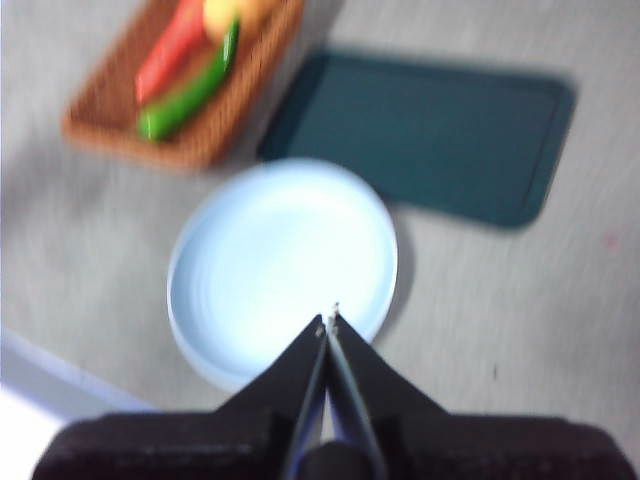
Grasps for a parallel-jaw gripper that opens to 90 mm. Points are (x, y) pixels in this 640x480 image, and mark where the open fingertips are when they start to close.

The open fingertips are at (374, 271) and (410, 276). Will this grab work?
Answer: Yes

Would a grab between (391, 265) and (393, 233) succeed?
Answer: No

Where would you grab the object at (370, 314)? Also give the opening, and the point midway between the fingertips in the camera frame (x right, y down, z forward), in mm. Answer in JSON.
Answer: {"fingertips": [[372, 276], [410, 283]], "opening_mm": 32, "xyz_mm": [51, 33, 362]}

